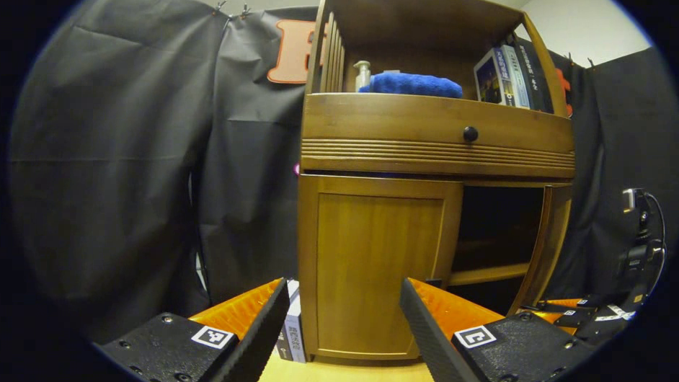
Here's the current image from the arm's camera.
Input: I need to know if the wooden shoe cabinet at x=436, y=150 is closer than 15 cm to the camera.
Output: no
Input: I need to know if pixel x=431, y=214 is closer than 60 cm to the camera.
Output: yes
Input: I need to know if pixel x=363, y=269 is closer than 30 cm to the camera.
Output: no
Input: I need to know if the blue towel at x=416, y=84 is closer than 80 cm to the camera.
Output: yes
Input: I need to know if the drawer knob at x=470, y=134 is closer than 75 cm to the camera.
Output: yes
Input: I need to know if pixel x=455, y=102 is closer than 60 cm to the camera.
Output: yes
